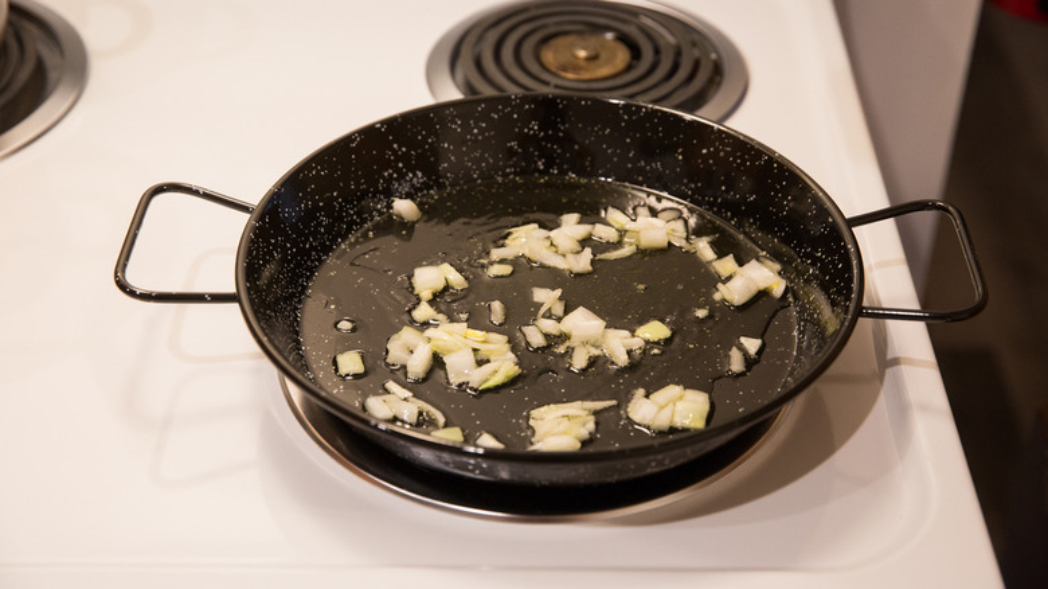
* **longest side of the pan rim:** 265 mm
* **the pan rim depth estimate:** 632 mm
